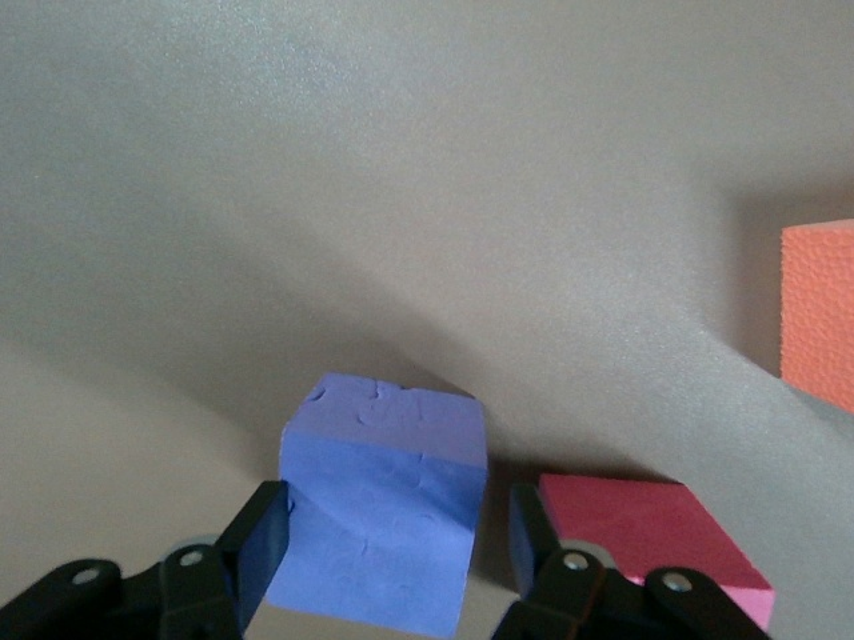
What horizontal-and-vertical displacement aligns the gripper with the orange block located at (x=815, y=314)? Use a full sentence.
The sideways and vertical offset from the gripper's axis to the orange block located at (x=815, y=314) is 5.5 inches to the right and 2.6 inches up.
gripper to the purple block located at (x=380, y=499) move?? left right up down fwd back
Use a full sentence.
In gripper coordinates, the offset from the fingertips to the purple block located at (x=380, y=499) is 0.2 inches to the left, 0.5 inches up and 0.4 inches back.
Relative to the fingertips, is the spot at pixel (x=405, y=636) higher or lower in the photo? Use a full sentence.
In the photo, the spot at pixel (x=405, y=636) appears lower than the fingertips.
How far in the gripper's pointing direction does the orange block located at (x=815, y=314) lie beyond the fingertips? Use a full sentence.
To be level with the orange block located at (x=815, y=314), the gripper must still advance 0.6 inches.
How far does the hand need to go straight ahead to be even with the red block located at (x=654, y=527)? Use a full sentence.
The red block located at (x=654, y=527) lies ahead of the gripper tips, along the gripper axis, by 0.4 inches.
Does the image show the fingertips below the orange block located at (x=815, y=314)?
Yes.
